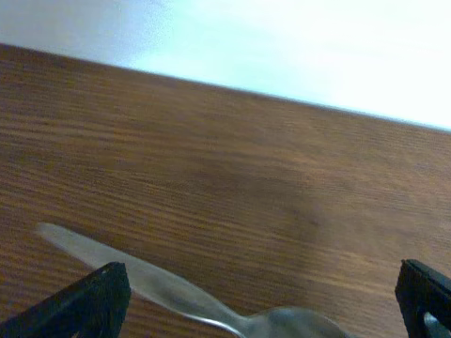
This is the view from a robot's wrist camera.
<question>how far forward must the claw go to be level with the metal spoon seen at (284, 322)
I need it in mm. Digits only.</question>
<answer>8</answer>
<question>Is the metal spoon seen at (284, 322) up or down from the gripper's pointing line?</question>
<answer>down</answer>
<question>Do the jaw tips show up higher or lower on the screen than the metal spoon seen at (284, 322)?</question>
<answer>Higher.</answer>
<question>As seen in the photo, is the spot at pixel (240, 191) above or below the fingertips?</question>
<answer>Above.</answer>
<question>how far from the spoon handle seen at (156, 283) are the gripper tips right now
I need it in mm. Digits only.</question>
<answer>48</answer>
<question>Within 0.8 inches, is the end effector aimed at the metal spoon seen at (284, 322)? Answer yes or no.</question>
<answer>No.</answer>
